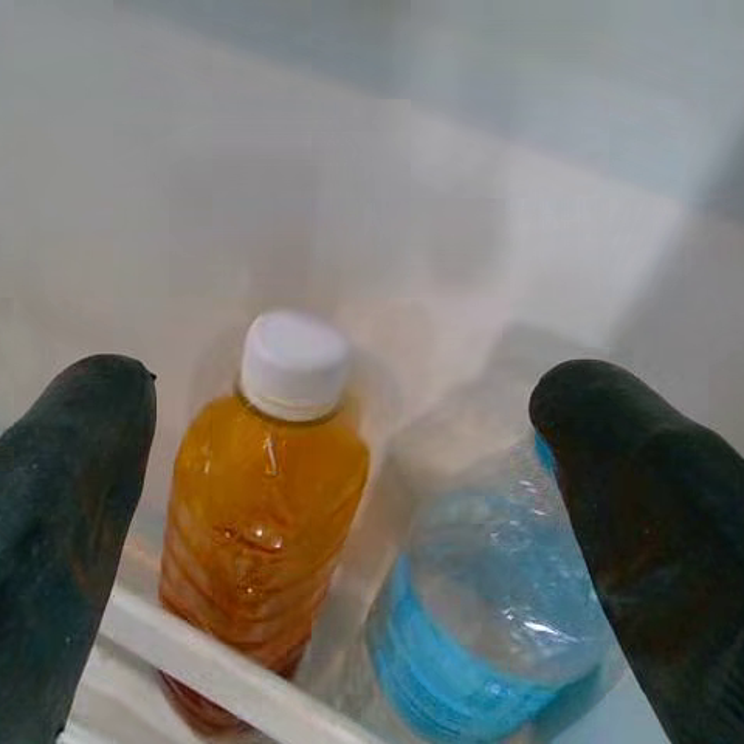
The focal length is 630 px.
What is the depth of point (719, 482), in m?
0.066
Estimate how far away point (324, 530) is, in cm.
16.8
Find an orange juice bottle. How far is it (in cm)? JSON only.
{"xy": [264, 512], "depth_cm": 16.3}
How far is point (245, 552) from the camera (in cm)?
16.8
